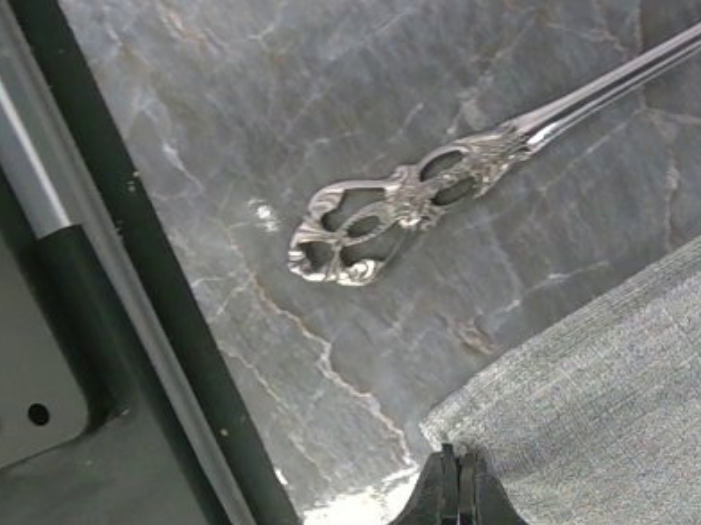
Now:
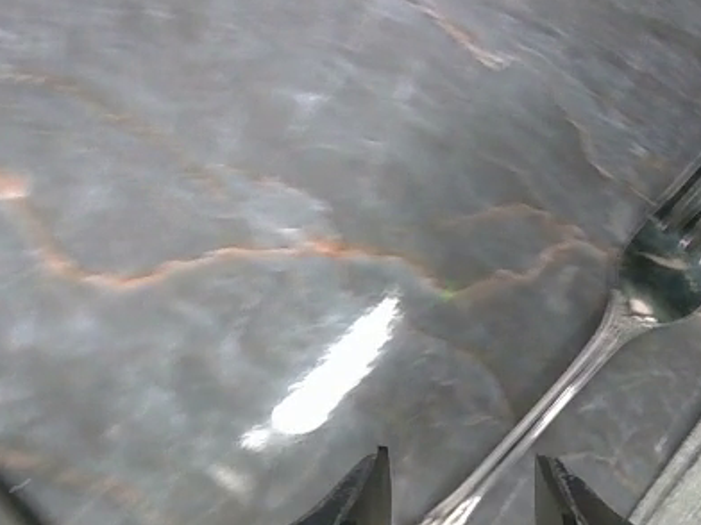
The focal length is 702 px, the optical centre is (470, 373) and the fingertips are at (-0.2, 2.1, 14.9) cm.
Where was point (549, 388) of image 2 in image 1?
[690, 27]
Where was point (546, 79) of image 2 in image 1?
out of view
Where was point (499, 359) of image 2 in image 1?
out of view
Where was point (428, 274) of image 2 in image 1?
out of view
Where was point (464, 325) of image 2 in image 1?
out of view
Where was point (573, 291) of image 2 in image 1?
out of view
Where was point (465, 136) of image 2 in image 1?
out of view
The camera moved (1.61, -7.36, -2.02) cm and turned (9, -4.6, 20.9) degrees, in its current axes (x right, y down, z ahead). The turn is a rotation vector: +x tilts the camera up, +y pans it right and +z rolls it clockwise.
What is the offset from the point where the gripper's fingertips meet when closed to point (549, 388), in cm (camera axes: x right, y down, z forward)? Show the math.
In image 1: (690, 27)
Lens distortion: small
With the camera's turn undone = (690, 27) rotated by (-9, 4.6, -20.9) degrees = (621, 86)
Disparity in y = 86 - 388 = -302 px
Pixels from centre = 86 - 373 = -287 px
Depth = (focal length * move down - pixels from centre * move ahead) / disparity = (702 * (-7.36) - (-287) * (-2.02)) / (-302) = (-5166.72 - 579.74) / (-302) = -5746.46 / (-302) = 19.0 cm
Right of the camera = (x - centre x) * depth / focal length = (549 - 470) * 19.0 / 702 = 2.1 cm
Down from the camera = (y - centre y) * depth / focal length = (388 - 373) * 19.0 / 702 = 0.4 cm
Offset = (right, down, depth) - fingertips = (2.1, 0.4, 19.0) - (-0.2, 2.1, 14.9) = (2.3, -1.7, 4.1) cm
Between the fingers? no
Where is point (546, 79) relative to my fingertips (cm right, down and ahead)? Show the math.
In image 1: out of view, so can't triangulate
Estimated depth ~ 18.0 cm
Right of the camera = (x - centre x) * depth / focal length = (546 - 470) * 18.0 / 702 = 1.9 cm
Down from the camera = (y - centre y) * depth / focal length = (79 - 373) * 18.0 / 702 = -7.5 cm
Offset = (right, down, depth) - fingertips = (1.9, -7.5, 18.0) - (-0.2, 2.1, 14.9) = (2.1, -9.6, 3.1) cm
Between the fingers? no
